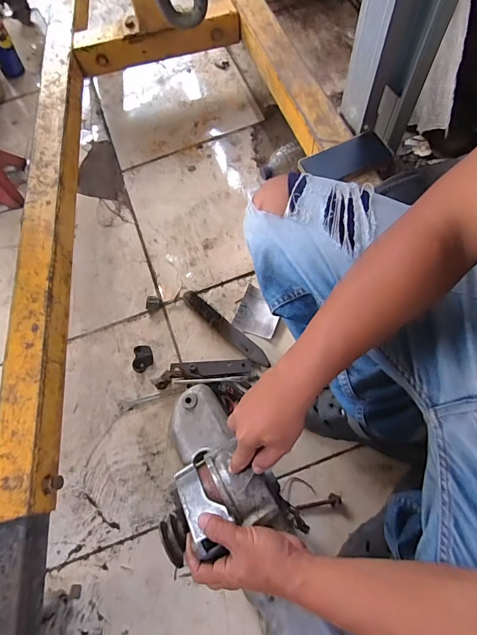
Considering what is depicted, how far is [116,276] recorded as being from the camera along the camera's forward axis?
860 millimetres

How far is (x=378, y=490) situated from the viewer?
2.176 feet

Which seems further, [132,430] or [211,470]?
[132,430]

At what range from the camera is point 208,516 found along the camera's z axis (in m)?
0.437

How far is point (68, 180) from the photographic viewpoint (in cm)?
78.7

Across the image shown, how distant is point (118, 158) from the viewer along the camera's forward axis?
1003 millimetres

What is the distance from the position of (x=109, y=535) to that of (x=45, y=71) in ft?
3.306

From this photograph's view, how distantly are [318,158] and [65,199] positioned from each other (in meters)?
0.511

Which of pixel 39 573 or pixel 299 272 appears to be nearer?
pixel 299 272

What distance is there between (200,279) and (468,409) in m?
0.586

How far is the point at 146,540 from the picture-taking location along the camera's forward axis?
666 mm

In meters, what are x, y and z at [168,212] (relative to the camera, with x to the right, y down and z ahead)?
(-0.170, -0.256, 0.917)

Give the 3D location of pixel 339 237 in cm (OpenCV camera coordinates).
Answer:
(11.6, -9.2, 43.5)

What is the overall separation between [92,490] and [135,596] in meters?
0.186

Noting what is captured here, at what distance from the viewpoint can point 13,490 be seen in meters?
0.548

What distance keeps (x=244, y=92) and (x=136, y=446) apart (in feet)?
3.110

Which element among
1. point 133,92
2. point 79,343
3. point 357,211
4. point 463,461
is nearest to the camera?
point 463,461

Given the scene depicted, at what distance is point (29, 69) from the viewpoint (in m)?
1.141

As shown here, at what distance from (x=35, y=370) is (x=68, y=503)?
0.264 meters

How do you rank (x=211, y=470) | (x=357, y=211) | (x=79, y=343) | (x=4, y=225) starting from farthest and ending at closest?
(x=4, y=225) → (x=79, y=343) → (x=211, y=470) → (x=357, y=211)

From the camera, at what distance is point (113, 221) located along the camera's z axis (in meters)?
0.930

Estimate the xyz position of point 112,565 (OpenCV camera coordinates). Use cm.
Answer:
(-21.6, 42.3, 65.5)

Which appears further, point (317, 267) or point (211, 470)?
point (211, 470)
